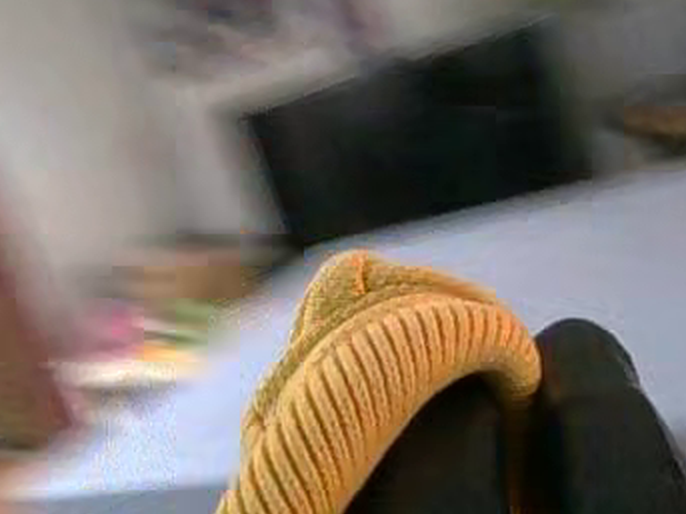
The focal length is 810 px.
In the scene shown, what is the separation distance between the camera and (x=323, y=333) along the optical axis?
0.229 feet

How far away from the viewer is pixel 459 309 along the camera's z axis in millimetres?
70

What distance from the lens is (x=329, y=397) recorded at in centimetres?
6.1

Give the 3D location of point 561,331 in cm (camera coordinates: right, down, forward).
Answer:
(2.3, 0.8, 8.4)

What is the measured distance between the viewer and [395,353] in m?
0.064

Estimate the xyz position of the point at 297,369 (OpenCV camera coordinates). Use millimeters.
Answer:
(-4, 9, 67)

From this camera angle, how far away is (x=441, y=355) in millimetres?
67

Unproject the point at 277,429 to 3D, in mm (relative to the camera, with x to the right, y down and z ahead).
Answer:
(-5, 13, 60)

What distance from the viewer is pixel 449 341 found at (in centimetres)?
6.8

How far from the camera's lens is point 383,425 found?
0.062 metres

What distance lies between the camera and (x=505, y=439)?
0.232ft

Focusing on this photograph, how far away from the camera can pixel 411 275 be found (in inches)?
3.18
